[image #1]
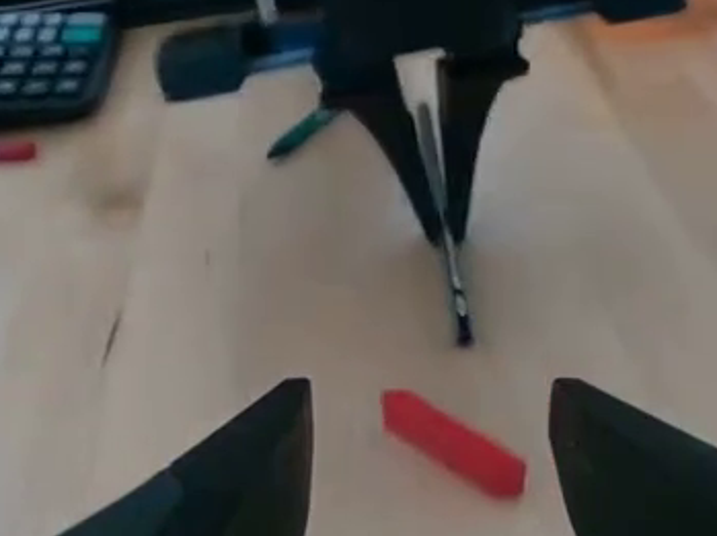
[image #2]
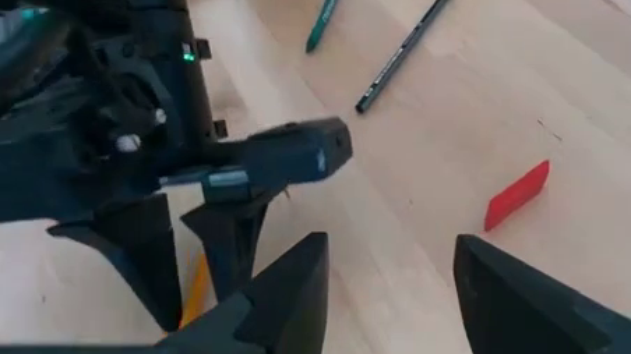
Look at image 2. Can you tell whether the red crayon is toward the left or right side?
right
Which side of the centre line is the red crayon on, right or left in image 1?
right
